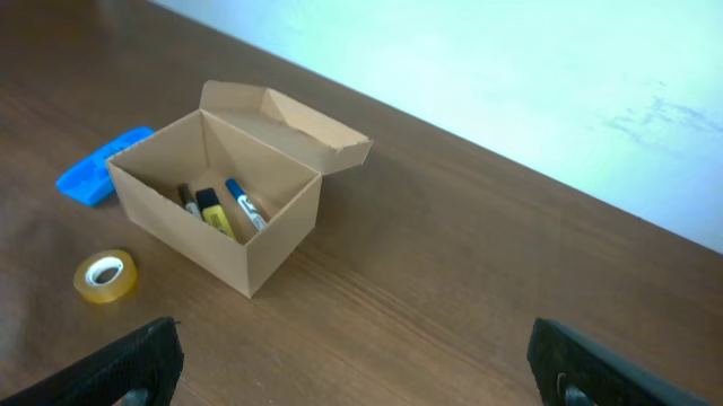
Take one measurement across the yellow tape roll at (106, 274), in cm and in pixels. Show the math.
Real size ≈ 5.6 cm
Edges: (94, 254), (116, 298)
Apparent size = sqrt((116 - 94)^2 + (298 - 254)^2) = 49 px
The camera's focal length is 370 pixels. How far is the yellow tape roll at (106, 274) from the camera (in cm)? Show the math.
Depth = focal length * real size / apparent size = 370 * 5.6 / 49 = 42.3 cm
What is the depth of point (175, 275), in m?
0.423
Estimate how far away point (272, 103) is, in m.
0.581
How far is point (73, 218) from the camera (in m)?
0.449
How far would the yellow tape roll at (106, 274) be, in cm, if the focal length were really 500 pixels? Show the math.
Depth = focal length * real size / apparent size = 500 * 5.6 / 49 = 57.1 cm
